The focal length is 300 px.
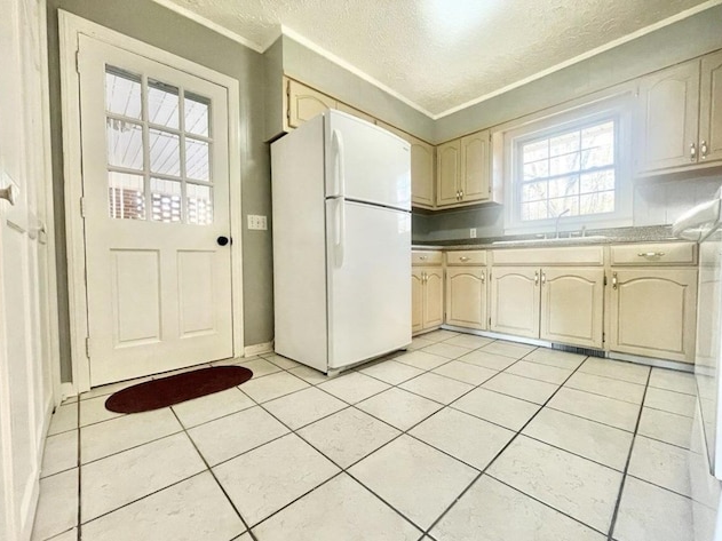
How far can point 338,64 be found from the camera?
249 centimetres

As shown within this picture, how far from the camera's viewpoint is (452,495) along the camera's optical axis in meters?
0.91

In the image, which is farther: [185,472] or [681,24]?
[681,24]

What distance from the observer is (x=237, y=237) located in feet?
7.19

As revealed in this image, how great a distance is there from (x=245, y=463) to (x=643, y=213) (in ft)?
10.5

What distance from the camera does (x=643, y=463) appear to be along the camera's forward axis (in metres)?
1.05

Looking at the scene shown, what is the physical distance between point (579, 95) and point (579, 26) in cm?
53

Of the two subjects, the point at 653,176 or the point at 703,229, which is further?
the point at 653,176

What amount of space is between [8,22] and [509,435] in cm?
208

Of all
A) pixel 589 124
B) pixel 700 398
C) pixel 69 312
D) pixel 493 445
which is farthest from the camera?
pixel 589 124

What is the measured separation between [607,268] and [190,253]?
9.58ft

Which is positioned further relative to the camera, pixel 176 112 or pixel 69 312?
pixel 176 112

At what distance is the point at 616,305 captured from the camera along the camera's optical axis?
211 cm

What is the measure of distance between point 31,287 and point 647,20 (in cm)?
380

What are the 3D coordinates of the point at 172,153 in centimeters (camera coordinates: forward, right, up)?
(194, -123, 76)

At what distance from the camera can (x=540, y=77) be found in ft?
8.95

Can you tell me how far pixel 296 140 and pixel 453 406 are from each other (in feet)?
6.15

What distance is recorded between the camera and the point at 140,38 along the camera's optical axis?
5.93 feet

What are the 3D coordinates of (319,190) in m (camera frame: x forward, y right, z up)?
(1.86, -0.26, 0.50)

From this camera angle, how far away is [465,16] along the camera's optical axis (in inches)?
80.5

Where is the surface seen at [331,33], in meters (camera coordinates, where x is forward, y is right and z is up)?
(2.19, -0.22, 1.75)

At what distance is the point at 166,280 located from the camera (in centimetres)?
190

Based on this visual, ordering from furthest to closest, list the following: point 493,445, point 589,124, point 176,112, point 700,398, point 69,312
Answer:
point 589,124 > point 176,112 > point 69,312 > point 493,445 > point 700,398
